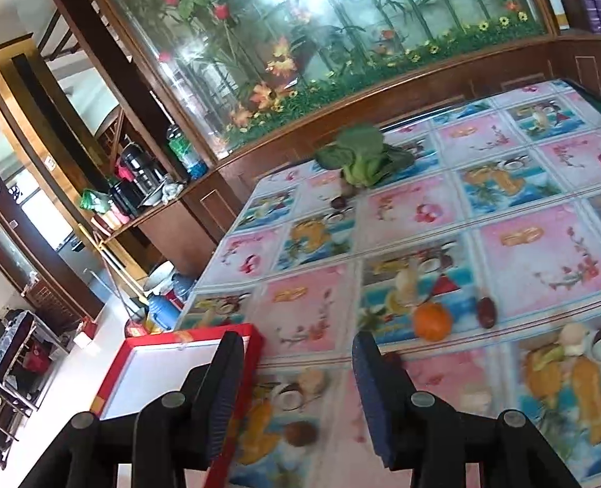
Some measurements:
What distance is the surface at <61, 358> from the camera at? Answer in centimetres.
279.8 centimetres.
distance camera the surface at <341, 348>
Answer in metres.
0.300 metres.
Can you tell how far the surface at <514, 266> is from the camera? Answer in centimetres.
25.8 centimetres.
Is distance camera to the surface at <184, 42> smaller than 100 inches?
Yes.
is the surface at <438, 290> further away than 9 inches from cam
Yes.
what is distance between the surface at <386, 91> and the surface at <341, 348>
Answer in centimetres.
117.8 centimetres.
